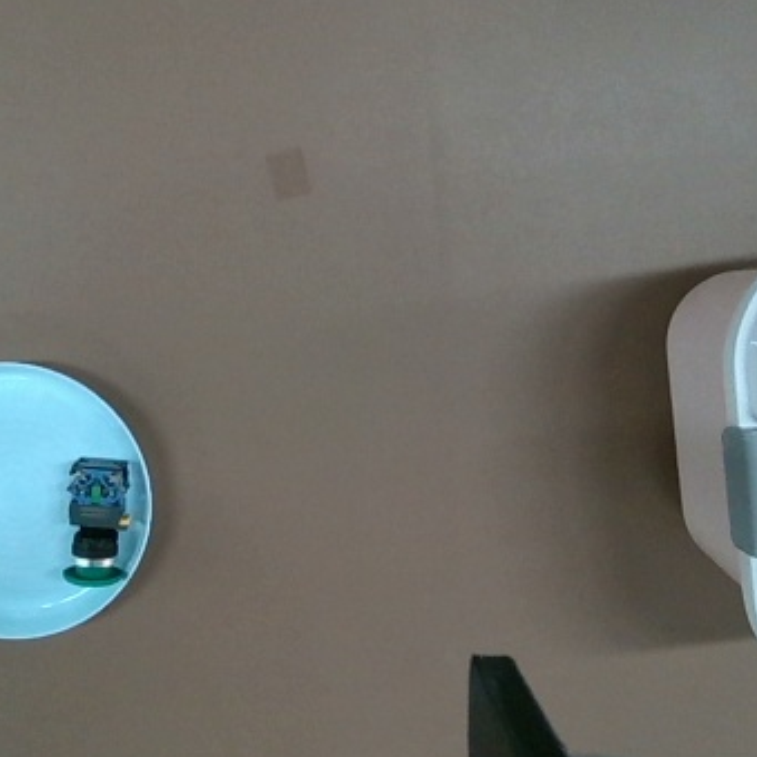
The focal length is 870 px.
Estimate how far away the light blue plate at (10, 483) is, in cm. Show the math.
True size ≈ 18.3 cm
Endpoints: (10, 362), (10, 637)
Size in the image = 637 - 362 = 275 px
Distance = focal length · true size / size in the image = 870 · 18.3 / 275 = 57.9 cm
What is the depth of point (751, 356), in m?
0.42
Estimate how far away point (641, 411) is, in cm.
57.2
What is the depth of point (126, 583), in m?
0.58
